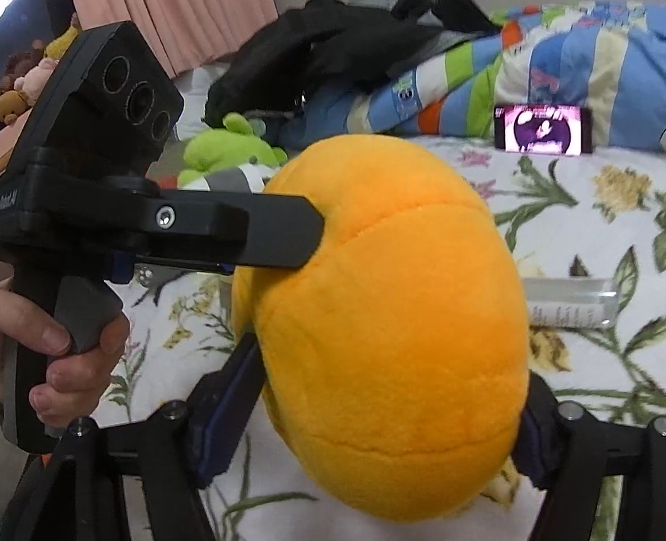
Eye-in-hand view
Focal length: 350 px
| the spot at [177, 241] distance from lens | 8.1cm. |
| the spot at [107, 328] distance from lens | 13.4cm. |
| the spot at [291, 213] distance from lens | 8.4cm. |
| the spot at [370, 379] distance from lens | 7.6cm. |
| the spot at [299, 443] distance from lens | 9.6cm. |
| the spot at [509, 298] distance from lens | 7.5cm. |
